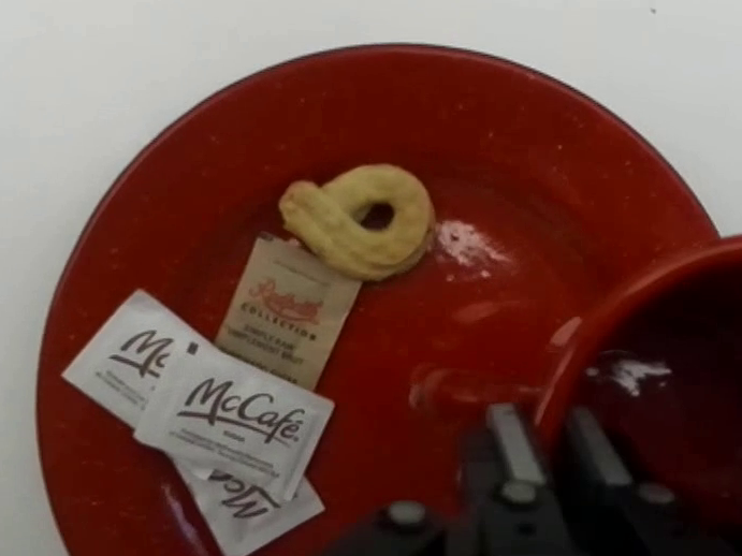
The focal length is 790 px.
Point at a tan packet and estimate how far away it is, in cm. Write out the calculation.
Position in the image: (292, 297)
Edge pixels: (261, 367), (312, 254)
Size in pixels = √((312 − 261)² + (367 − 254)²) = 124 px
Physical size ≈ 4.6 cm
Distance from the camera = focal length × physical size ÷ size in pixels = 790 × 4.6 ÷ 124 = 29.3 cm
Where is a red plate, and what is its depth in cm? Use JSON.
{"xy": [565, 206], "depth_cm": 28.5}
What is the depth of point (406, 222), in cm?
28.2
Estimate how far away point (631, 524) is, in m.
0.123
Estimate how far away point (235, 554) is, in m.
0.296
